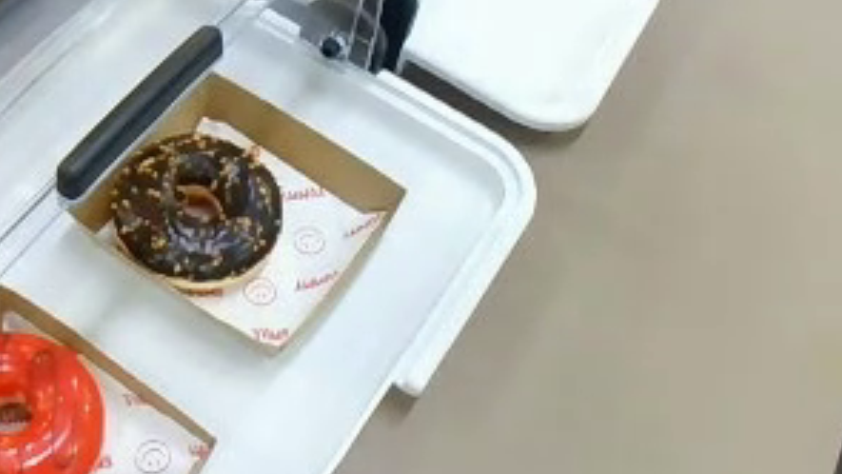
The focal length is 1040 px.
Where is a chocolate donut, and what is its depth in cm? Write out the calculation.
Location: (195, 204)
Edges: (112, 209), (281, 209)
Apparent size = 281 − 112 = 169 px
Physical size ≈ 9.2 cm
Depth = focal length × physical size / apparent size = 1040 × 9.2 / 169 = 56.6 cm
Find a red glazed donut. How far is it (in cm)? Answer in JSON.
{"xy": [12, 404], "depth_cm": 47.7}
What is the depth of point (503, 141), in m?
0.65
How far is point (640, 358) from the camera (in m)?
0.59
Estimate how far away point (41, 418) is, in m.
0.47
